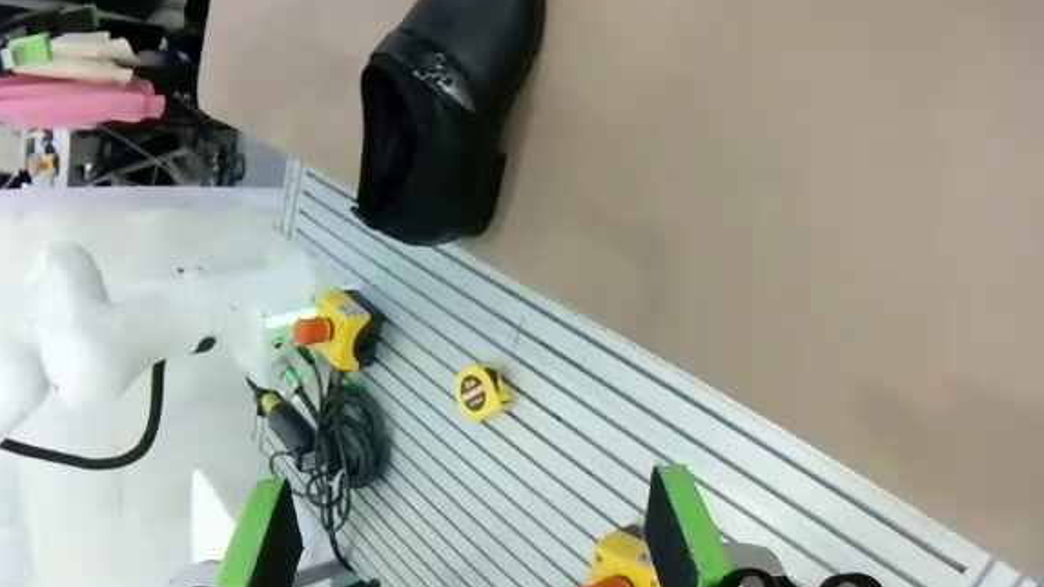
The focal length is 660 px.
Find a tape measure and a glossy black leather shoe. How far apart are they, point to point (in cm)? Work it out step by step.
Tape measure: at (483, 392), depth ≈ 69.2 cm
Glossy black leather shoe: at (447, 73), depth ≈ 42.5 cm
Gap in the image plane ≈ 25.2 cm
Depth gap = 69.2 − 42.5 = 26.7 cm
Total distance = √(gap in the image plane² + depth gap²) = √(25.2² + 26.7²) = 36.7 cm
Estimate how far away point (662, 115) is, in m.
0.385
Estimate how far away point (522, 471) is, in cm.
68.7
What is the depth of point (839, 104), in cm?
30.2
